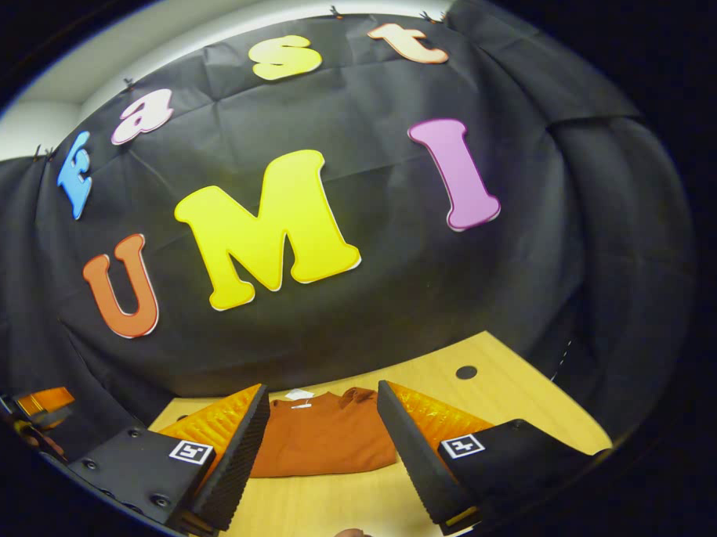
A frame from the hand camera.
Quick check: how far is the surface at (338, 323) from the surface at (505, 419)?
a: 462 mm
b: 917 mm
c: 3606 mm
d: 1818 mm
a: 462 mm

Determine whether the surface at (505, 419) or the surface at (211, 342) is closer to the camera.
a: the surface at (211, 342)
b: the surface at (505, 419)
b: the surface at (505, 419)

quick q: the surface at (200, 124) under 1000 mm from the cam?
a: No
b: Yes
b: Yes

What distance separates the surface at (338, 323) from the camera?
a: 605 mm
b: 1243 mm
a: 605 mm

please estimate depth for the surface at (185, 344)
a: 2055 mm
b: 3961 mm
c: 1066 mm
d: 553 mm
d: 553 mm

